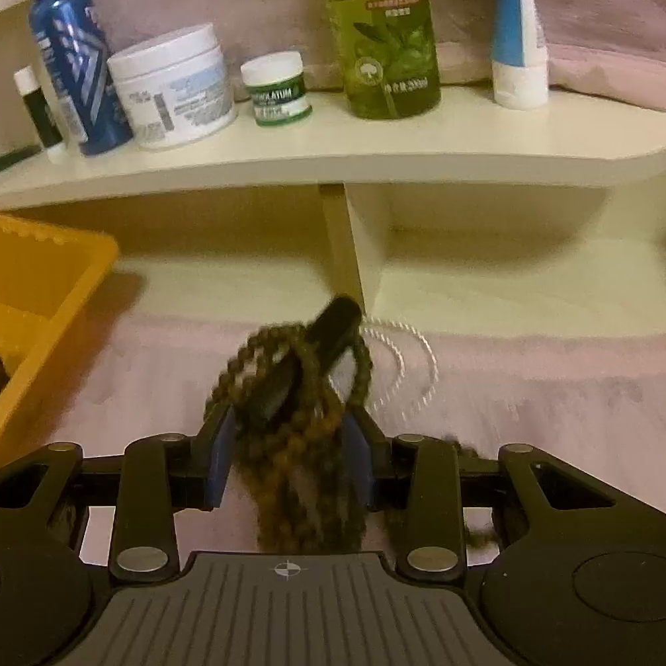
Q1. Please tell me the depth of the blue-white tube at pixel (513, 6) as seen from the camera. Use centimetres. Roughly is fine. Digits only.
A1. 17

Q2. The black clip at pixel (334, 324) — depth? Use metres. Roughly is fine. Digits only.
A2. 0.23

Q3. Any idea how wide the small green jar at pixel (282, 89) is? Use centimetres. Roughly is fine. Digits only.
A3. 3

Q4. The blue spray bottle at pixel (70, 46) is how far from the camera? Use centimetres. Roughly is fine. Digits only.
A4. 24

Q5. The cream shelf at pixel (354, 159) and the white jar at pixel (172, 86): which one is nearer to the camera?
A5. cream shelf

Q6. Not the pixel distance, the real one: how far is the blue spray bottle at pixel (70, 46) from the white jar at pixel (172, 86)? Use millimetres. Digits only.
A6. 78

